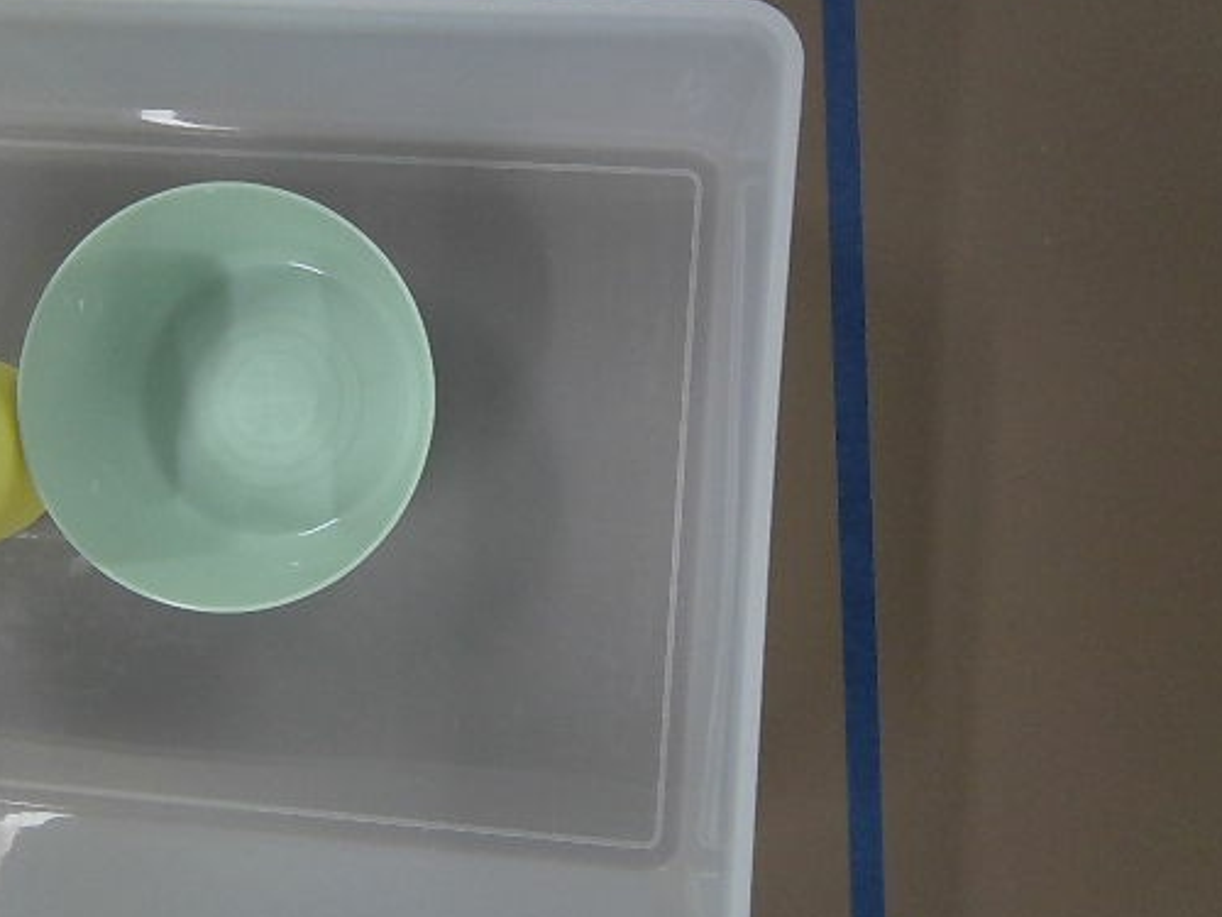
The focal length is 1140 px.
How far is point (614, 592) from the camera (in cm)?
34.9
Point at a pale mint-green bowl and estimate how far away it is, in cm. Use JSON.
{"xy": [226, 387], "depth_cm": 36.0}
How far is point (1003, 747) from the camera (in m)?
0.34
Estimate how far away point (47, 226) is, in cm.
36.8
